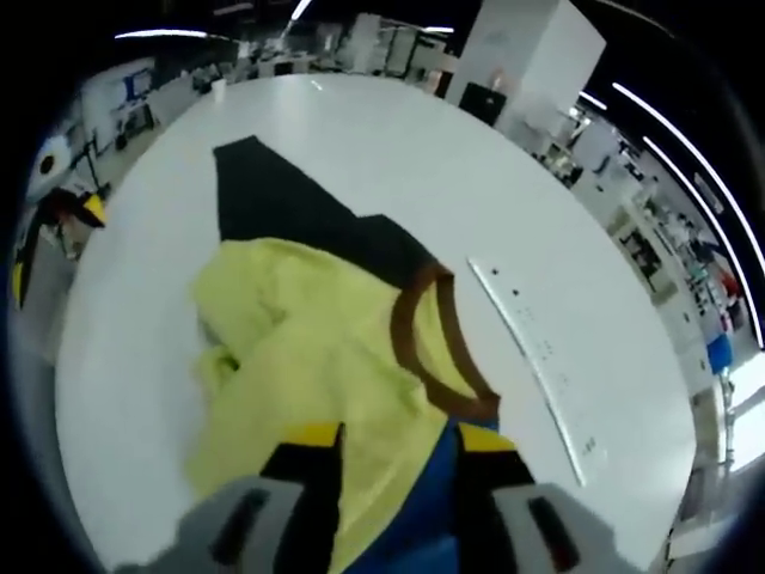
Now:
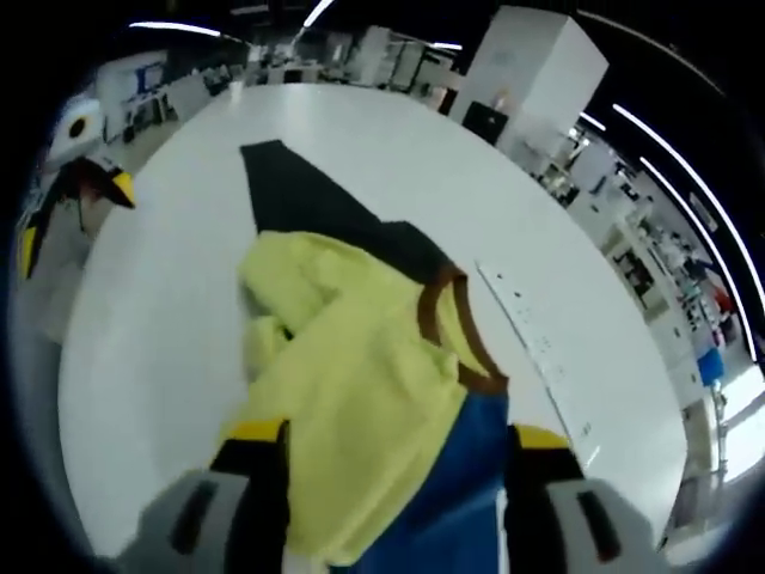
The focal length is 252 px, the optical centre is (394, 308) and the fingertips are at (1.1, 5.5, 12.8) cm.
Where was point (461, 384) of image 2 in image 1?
[441, 410]
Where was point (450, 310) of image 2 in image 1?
[431, 318]
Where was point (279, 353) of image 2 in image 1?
[222, 388]
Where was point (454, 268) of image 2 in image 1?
[438, 266]
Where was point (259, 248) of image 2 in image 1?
[218, 261]
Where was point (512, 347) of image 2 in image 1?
[507, 357]
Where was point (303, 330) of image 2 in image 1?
[252, 358]
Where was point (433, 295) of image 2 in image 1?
[410, 302]
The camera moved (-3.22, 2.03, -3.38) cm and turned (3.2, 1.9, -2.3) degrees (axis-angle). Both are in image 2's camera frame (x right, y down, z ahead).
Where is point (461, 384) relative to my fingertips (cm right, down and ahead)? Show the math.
In image 1: (441, 410)
Lens distortion: small
Corrected for the turn = (441, 410) rotated by (-3.2, -1.9, 2.3) degrees = (429, 428)
Shift in y = 428 − 384 = 44 px
Pixels from centre = 428 − 308 = 120 px
Depth = (focal length × move down − pixels from centre × move ahead) / shift = (252 × 2.03 − 120 × (-3.38)) / 44 = (511.56 − (-405.6)) / 44 = 917.16 / 44 = 20.8 cm
Right of the camera ≈ 5.9 cm
Down from the camera ≈ 6.7 cm
Offset = (right, down, depth) − fingertips = (5.9, 6.7, 20.8) − (1.1, 5.5, 12.8) = (4.8, 1.2, 8.0) cm
If I closed now, would that point be between the fingertips? no
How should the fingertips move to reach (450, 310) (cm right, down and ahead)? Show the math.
In image 1: (431, 318)
Lens distortion: small
Corrected for the turn = (431, 318) rotated by (-3.2, -1.9, 2.3) degrees = (422, 333)
Shift in x = 422 − 450 = -28 px
Pixels from centre = 422 − 394 = 28 px
Depth = (focal length × move right − pixels from centre × move ahead) / shift = (252 × (-3.22) − 28 × (-3.38)) / (-28) = (-811.44 − (-94.64)) / (-28) = -716.8 / (-28) = 25.6 cm
Right of the camera = (x − centre x) × depth / focal length = (450 − 394) × 25.6 / 252 = 5.7 cm
Down from the camera = (y − centre y) × depth / focal length = (310 − 308) × 25.6 / 252 = 0.2 cm
Offset = (right, down, depth) − fingertips = (5.7, 0.2, 25.6) − (1.1, 5.5, 12.8) = (4.6, -5.3, 12.8) cm
If I closed now, would that point be between the fingertips? no
